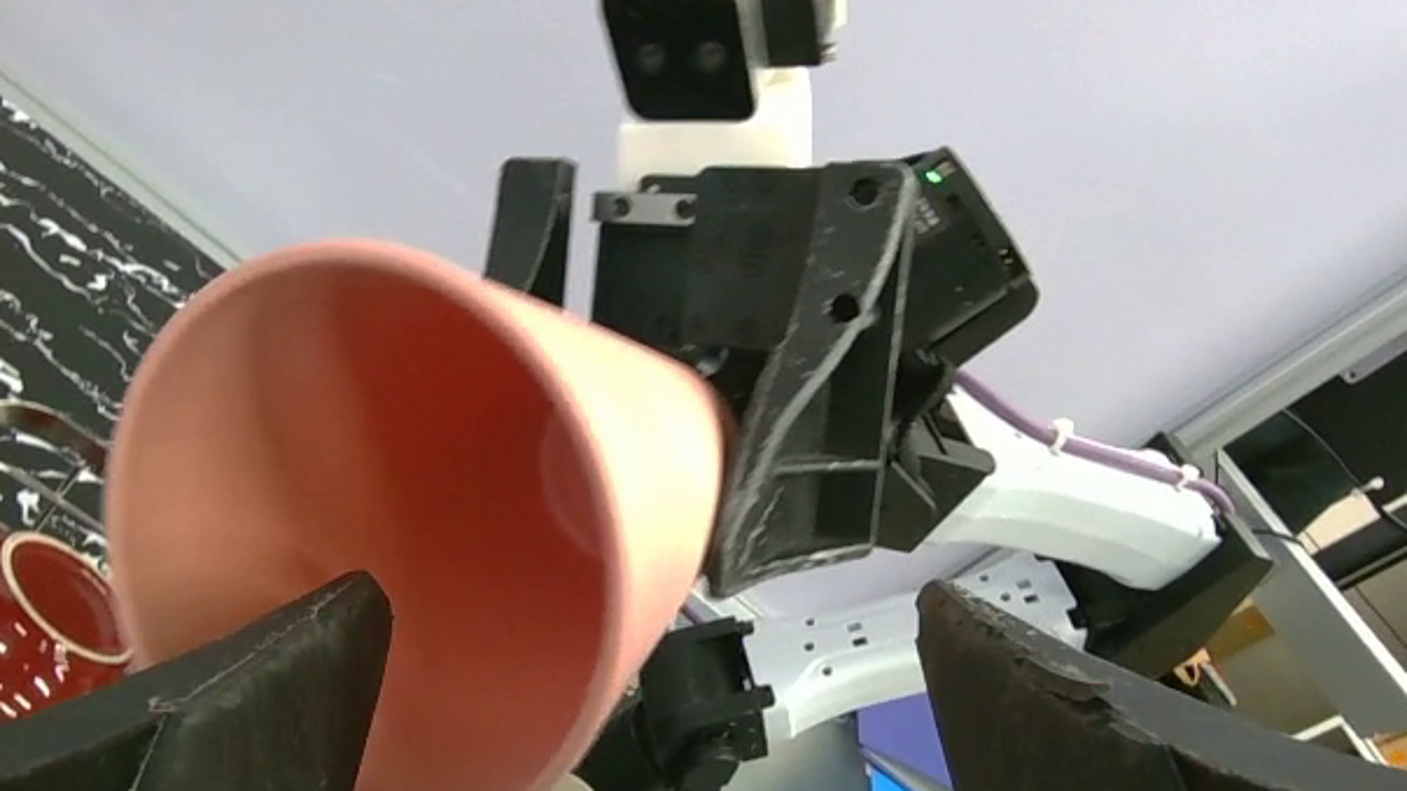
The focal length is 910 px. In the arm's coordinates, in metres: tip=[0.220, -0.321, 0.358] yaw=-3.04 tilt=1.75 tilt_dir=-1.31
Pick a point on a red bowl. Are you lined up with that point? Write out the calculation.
Red bowl: at (19, 633)
Spot straight below the gripper: (563, 681)
Error right in the picture: about -0.086 m
Error up in the picture: about 0.101 m
Picture right, in the arm's axes = (cos(yaw), sin(yaw)) = (cos(-3.04), sin(-3.04)) = (-0.995, -0.101)
Picture up, in the arm's axes = (-sin(yaw), cos(yaw)) = (0.101, -0.995)
Move = error right * picture right + error up * picture up = -0.086 * (-0.995, -0.101) + 0.101 * (0.101, -0.995) = (0.096, -0.092) m
Goal = tip + move = (0.220, -0.321) + (0.096, -0.092) = (0.316, -0.413) m
Length of the move = sqrt(0.096^2 + (-0.092)^2) = 0.133 m
Lined up (within 0.02 m)? 0.133 >= 0.02, so no
